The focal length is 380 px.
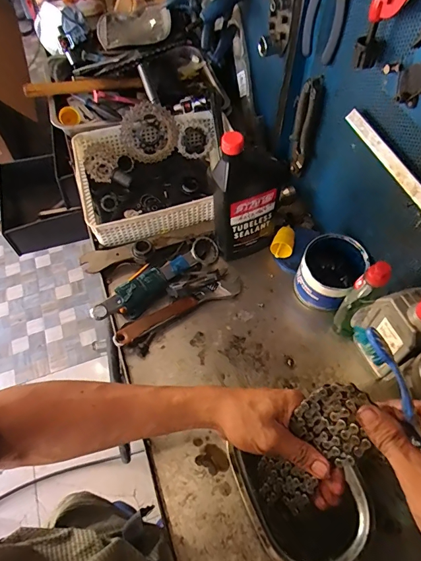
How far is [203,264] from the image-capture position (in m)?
0.710

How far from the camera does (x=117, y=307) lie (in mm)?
625

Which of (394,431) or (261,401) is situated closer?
(394,431)

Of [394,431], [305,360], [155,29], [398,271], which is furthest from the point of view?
[155,29]

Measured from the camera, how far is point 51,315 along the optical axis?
5.384 feet

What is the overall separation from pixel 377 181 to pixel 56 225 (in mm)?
960

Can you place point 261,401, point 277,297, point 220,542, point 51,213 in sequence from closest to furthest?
1. point 261,401
2. point 220,542
3. point 277,297
4. point 51,213

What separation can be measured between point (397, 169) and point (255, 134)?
452 millimetres

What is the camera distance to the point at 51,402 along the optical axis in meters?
0.381

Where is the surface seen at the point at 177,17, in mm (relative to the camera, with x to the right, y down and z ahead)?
(-79, -634, 912)

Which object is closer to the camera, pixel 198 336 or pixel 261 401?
pixel 261 401

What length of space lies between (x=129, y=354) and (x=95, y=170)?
419 mm

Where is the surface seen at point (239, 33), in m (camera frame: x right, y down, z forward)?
(0.061, -0.522, 0.799)

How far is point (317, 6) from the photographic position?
52.3 cm

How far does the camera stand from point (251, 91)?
0.837 metres

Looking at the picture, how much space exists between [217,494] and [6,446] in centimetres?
28.6

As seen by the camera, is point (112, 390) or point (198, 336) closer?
point (112, 390)

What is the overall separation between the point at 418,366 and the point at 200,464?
315mm

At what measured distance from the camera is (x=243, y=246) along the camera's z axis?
2.259 feet

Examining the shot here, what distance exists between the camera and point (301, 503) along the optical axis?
39.2 centimetres

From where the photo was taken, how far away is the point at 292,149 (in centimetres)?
71.9

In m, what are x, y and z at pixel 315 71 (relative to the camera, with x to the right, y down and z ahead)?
(0.165, -0.328, 0.593)

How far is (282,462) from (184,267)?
0.377 meters
